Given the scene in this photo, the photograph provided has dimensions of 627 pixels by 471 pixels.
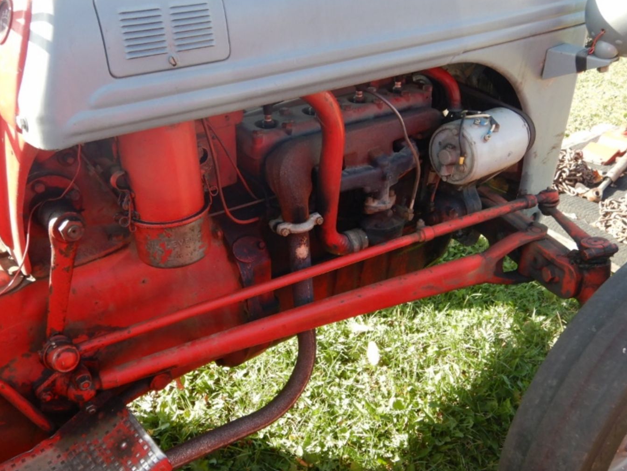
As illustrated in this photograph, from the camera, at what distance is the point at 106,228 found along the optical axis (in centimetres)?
170

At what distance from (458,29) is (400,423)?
140 centimetres

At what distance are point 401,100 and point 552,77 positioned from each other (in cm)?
50

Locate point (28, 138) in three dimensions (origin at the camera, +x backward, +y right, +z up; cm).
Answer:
(-123, -54, 18)

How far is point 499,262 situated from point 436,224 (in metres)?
0.24

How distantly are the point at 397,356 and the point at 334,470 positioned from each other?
60cm

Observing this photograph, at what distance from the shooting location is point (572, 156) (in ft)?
12.8

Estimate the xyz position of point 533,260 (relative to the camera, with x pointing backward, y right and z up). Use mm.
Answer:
(-2172, 718, -81)

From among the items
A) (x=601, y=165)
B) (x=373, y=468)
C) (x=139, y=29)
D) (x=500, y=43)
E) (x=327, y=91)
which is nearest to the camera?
(x=139, y=29)

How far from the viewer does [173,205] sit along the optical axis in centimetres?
154

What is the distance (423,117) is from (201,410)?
1.34 meters

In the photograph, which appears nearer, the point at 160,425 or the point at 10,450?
the point at 10,450

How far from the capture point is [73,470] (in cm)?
157

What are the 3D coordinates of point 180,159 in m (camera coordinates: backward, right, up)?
(-1.49, -0.30, 0.17)

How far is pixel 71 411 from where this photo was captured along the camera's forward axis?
1.73 meters

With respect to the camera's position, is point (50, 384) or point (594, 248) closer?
point (50, 384)

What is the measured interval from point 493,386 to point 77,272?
167 centimetres

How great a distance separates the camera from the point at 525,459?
171 centimetres

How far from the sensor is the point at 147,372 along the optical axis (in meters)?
1.63

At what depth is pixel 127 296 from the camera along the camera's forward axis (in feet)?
5.57

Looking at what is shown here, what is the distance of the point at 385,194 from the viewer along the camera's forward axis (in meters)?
1.97

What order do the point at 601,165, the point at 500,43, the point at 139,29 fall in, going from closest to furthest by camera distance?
the point at 139,29 < the point at 500,43 < the point at 601,165
